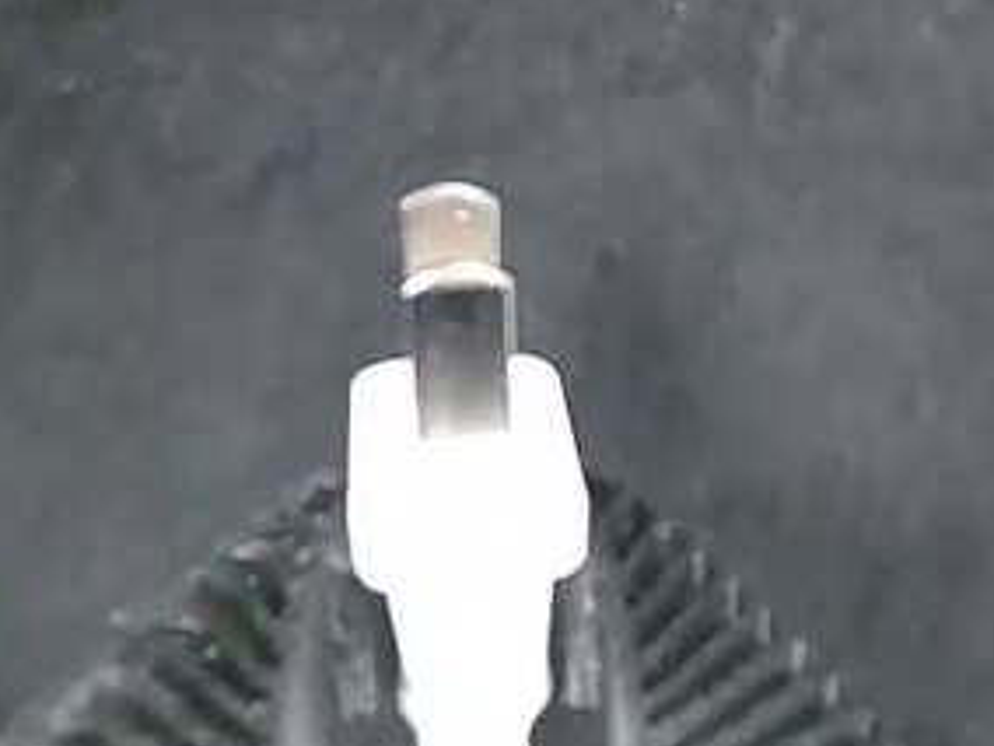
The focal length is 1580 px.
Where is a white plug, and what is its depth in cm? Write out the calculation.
Position in the image: (467, 481)
Edge pixels: (351, 541), (586, 541)
Size in the image = 586 - 351 = 235 px
Actual size ≈ 1.7 cm
Depth = focal length × actual size / size in the image = 1580 × 1.7 / 235 = 11.4 cm
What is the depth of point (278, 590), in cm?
11.0
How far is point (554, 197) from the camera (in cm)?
13.3
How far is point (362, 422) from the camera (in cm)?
12.1
